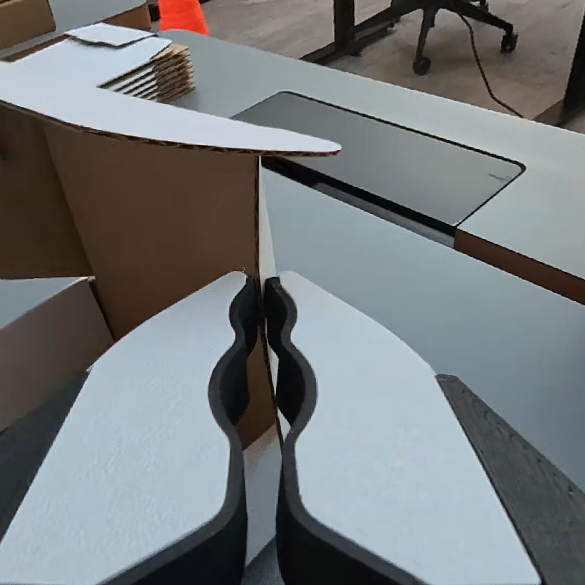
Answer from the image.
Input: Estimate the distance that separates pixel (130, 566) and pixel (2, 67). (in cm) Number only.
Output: 19.6
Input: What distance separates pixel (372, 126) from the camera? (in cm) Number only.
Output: 50.3
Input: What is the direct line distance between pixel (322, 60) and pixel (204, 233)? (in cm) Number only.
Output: 250.8
